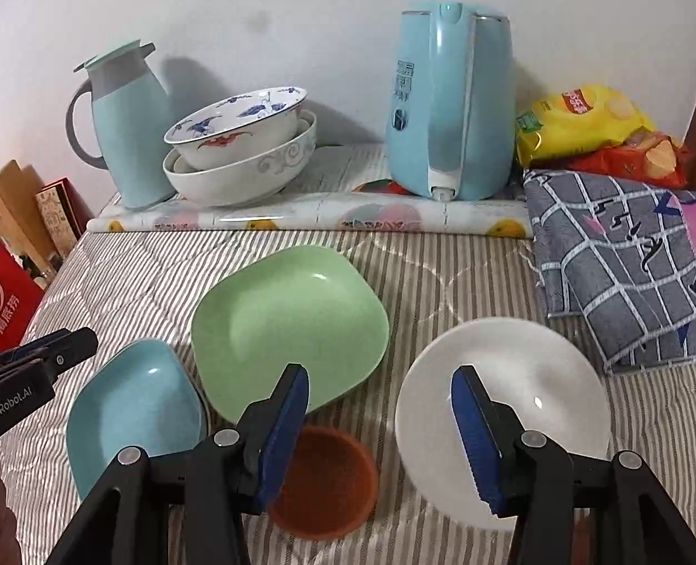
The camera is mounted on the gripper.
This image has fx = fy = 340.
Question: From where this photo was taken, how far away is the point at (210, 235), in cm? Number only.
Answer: 36.7

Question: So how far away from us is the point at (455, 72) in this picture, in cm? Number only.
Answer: 20.3

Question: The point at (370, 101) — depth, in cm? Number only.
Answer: 41.8

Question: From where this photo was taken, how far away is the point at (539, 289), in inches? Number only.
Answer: 10.3

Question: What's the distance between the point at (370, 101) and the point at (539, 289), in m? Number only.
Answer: 0.328

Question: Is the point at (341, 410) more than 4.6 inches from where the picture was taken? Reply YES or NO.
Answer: YES

